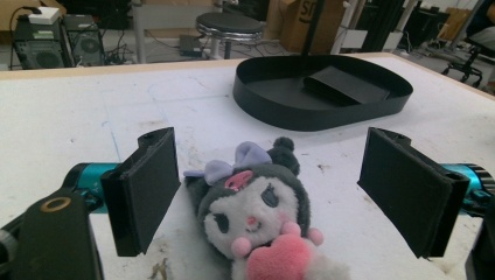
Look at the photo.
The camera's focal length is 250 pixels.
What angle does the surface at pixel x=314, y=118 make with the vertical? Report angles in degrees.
2
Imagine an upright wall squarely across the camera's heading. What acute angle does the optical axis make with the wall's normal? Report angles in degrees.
37
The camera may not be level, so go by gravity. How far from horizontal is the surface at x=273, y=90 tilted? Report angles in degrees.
2
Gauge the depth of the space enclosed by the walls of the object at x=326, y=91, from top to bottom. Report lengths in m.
0.019
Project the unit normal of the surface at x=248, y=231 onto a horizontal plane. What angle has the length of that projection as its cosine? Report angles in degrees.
52
